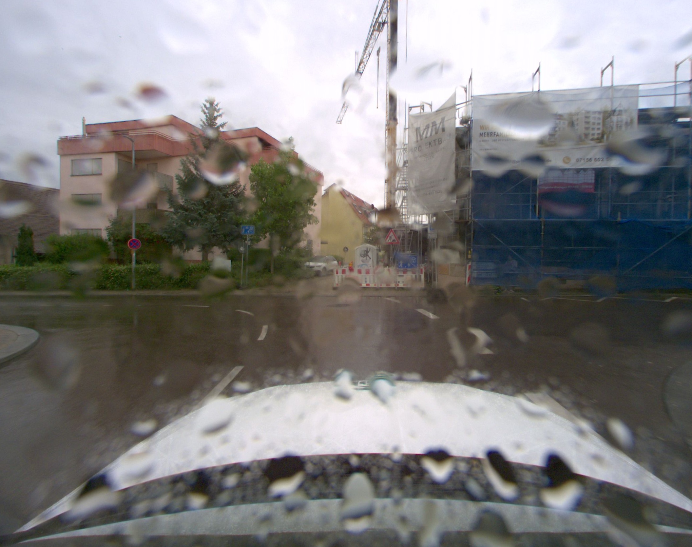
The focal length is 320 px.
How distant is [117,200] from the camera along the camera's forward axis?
26200 millimetres

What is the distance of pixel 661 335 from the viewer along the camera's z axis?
5.82 metres

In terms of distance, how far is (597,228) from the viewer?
12.7m

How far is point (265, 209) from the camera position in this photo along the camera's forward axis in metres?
19.4

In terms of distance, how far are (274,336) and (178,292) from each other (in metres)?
12.8

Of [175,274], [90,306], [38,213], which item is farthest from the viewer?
[38,213]

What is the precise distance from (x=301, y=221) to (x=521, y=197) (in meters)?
11.4

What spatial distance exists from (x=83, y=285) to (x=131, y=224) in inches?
292

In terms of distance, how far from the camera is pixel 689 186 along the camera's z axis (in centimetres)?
1094

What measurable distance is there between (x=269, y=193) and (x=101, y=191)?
656 inches

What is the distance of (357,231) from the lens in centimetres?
4069

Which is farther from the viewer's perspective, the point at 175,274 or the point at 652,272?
the point at 175,274

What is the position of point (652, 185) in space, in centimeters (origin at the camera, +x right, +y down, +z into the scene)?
(1140, -324, 1112)

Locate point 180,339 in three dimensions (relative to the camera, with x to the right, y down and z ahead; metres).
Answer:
(-9.45, 3.67, 18.90)

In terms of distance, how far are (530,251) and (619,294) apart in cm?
341

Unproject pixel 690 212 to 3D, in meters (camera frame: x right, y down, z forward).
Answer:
(12.68, -2.19, 10.94)

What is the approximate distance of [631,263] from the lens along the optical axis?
11.0 meters

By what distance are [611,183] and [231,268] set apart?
1843 cm

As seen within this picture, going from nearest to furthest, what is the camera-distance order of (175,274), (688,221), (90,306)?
1. (688,221)
2. (175,274)
3. (90,306)

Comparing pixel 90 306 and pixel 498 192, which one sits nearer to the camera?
pixel 498 192

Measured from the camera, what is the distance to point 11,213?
101 feet

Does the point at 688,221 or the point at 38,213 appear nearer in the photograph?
the point at 688,221

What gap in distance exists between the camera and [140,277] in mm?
17981
